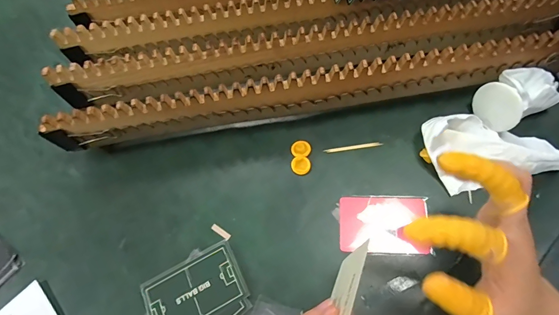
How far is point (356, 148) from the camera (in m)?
0.361
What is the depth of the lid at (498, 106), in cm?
34.8
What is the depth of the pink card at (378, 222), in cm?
32.2
